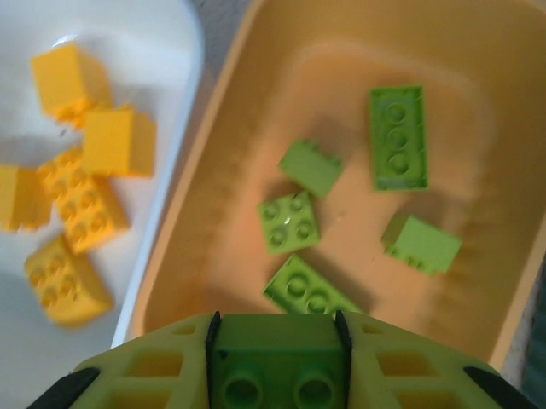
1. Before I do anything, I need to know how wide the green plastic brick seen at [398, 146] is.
Approximately 31 mm.
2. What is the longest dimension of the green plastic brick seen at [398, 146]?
Approximately 63 mm.
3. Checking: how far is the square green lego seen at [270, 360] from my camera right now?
Approximately 67 mm.
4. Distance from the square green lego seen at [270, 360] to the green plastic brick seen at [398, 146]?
Approximately 168 mm.
